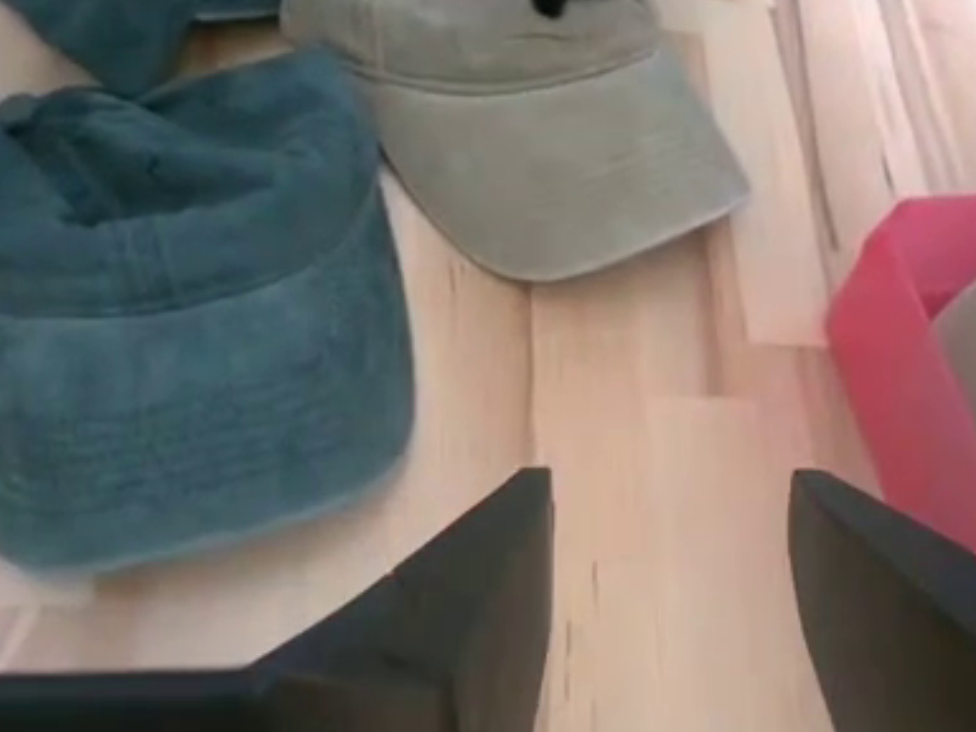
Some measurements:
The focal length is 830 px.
I can touch the tan hat @ [552, 143] with my fingertips by moving 31 mm to the left, 23 mm up and 235 mm forward.
In the left-right direction, the stitched brim @ [146, 435] is displaced from the claw by 144 mm to the left.
The fingertips would draw level with the denim hat @ [141, 260] after a forward move of 142 mm.
